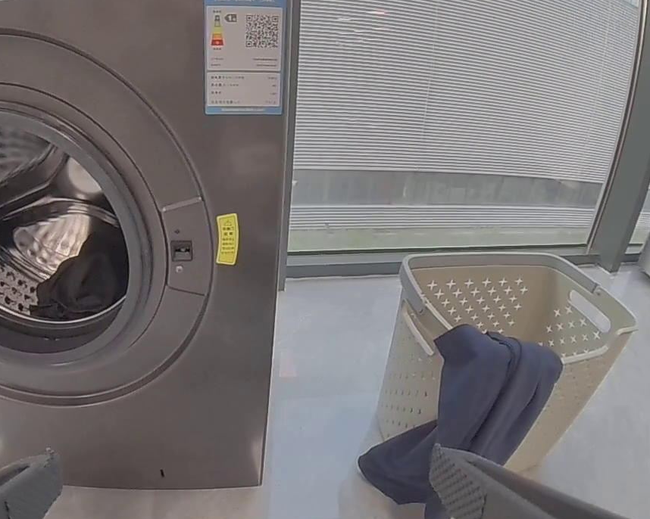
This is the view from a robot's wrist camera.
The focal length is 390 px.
Estimate the true distance between point x=331, y=315 and point x=413, y=411. Measure in m.
0.510 metres
Estimate the true distance between point x=160, y=452 and point x=354, y=233. Measure in m.
0.979 metres
Estimate the true distance between point x=491, y=155 and point x=388, y=489. Measure in m.
1.147 metres
Is point x=388, y=489 in excess of 0.3 metres from the lens?
yes
What's nearer the camera in this picture, point x=331, y=315 or point x=491, y=155?
point x=331, y=315
